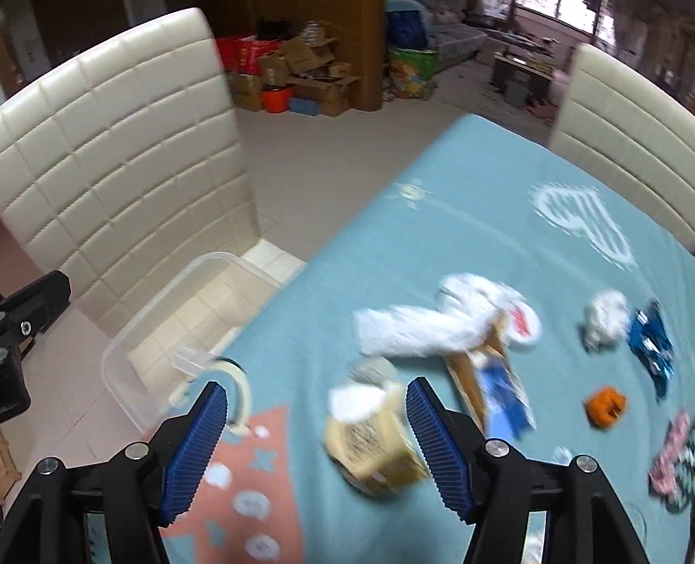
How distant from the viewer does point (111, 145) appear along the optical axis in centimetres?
34.1

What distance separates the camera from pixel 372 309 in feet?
0.82

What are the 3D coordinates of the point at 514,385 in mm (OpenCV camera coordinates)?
(110, 65, 189)

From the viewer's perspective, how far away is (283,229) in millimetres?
1388

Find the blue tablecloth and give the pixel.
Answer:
(452, 191)

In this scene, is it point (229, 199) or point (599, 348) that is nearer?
point (599, 348)

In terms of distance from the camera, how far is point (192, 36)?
340mm

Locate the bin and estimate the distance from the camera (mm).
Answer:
[128, 353], 398 mm

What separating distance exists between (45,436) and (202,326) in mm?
1057

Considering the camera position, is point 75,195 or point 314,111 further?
point 314,111

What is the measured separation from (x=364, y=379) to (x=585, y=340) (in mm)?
204

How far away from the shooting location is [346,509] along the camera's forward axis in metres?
0.17

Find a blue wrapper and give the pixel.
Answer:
(652, 342)

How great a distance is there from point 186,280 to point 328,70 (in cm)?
196.9

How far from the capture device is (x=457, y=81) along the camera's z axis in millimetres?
2662

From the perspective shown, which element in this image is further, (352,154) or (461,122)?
(352,154)

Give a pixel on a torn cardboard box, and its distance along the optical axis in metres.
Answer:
(495, 386), 0.211 metres

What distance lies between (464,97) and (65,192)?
289.4 centimetres

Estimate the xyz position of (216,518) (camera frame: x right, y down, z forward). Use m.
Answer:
(-0.078, 0.146, 0.155)

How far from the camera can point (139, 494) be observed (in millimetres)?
51

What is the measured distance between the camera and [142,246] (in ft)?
1.51

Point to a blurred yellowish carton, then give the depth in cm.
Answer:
(371, 445), 15.6 cm
